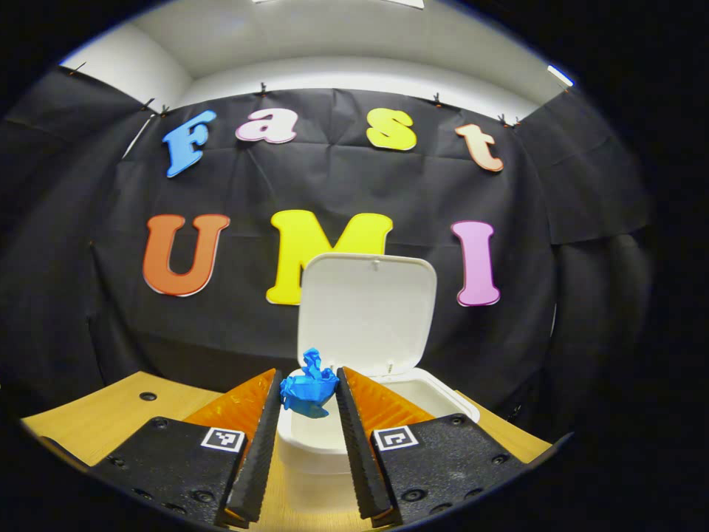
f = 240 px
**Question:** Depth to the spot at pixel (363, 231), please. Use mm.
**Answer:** 628mm

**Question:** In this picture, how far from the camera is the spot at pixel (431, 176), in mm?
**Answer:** 687mm

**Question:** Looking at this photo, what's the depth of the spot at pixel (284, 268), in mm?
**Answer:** 590mm

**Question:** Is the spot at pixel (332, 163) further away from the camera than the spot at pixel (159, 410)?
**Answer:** Yep

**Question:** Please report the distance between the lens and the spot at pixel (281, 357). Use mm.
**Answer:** 543mm

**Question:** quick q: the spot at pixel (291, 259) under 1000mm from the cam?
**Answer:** Yep

